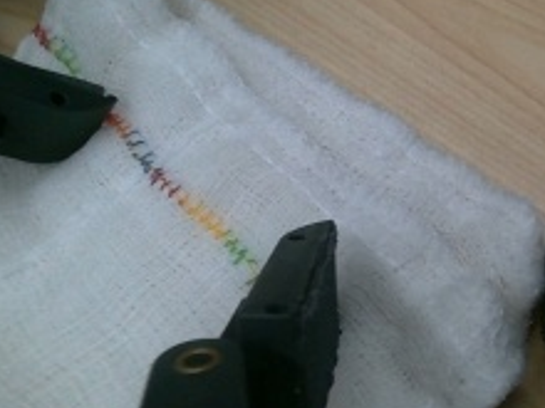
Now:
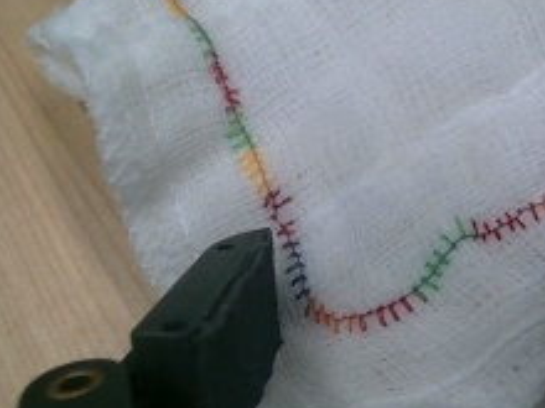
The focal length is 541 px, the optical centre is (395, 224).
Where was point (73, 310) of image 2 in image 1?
out of view
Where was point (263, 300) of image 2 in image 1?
on the gripper
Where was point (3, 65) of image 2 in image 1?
out of view
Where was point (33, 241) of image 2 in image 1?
out of view
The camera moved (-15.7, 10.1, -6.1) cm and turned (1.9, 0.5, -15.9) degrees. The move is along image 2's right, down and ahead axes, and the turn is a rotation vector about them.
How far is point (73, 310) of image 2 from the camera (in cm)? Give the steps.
Same point in image 1: out of view, so can't triangulate
Depth by eye ≈ 11.0 cm
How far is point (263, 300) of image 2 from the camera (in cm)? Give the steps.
Same point in image 1: it moves with the camera, so can't triangulate
Depth by eye ≈ 8.2 cm
